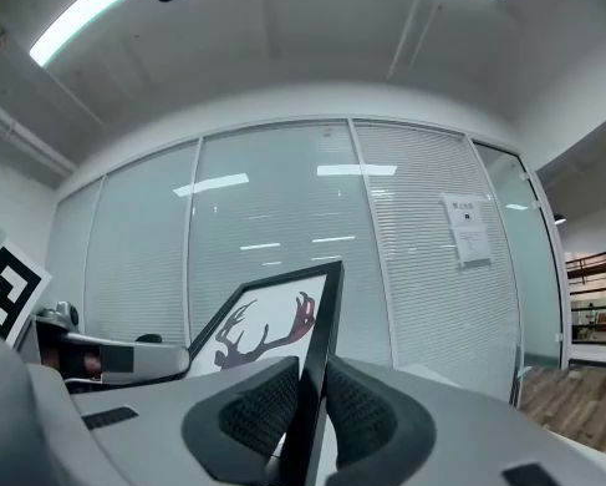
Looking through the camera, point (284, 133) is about 129.7 centimeters away.
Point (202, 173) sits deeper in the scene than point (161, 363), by 111.6 centimeters.
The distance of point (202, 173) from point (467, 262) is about 190.5 centimeters.
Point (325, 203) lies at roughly 111.9 centimeters from the camera.
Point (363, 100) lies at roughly 141.3 centimeters from the camera.
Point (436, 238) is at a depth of 105.0 centimeters.
